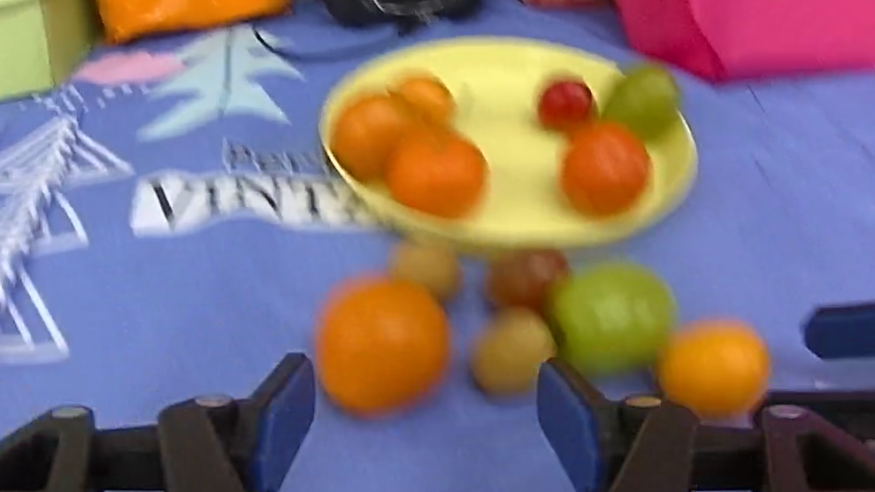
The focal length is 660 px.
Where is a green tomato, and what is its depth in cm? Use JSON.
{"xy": [612, 315], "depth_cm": 19.7}
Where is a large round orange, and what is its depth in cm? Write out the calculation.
Position in the image: (381, 335)
Edges: (382, 275), (382, 413)
Size in the image = 413 − 275 = 138 px
Real size ≈ 4.3 cm
Distance from the camera = focal length × real size ÷ size in the image = 660 × 4.3 ÷ 138 = 20.6 cm
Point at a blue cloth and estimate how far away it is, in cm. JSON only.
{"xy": [809, 167], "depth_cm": 32.7}
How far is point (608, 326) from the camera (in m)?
0.196
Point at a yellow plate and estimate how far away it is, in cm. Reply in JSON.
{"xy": [495, 80], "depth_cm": 39.1}
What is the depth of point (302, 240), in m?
0.271
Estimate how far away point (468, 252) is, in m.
0.266
